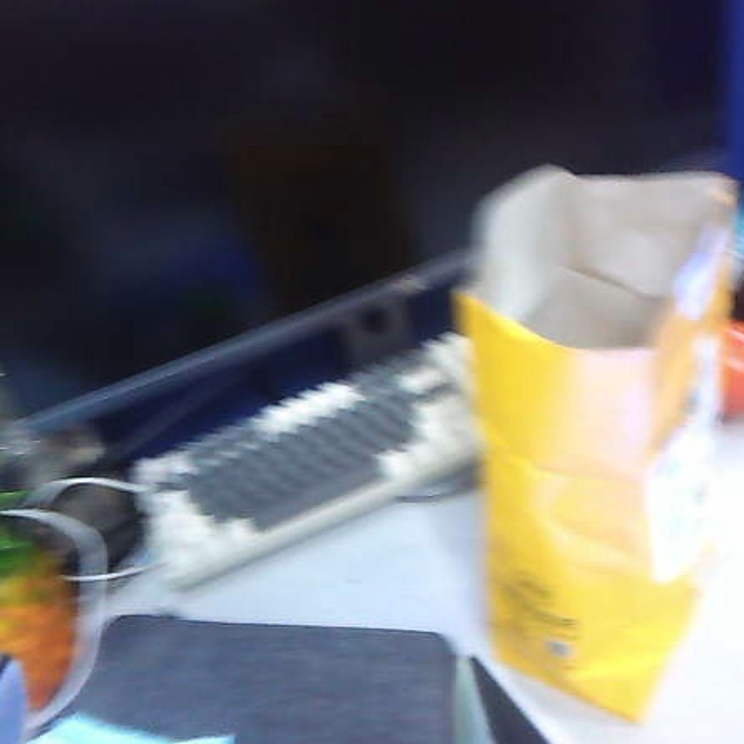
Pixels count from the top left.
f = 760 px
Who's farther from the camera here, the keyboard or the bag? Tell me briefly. My answer is the keyboard.
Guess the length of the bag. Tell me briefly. About 0.294 m, I think.
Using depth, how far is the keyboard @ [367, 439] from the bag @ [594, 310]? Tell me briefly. I'd say 0.270 m.
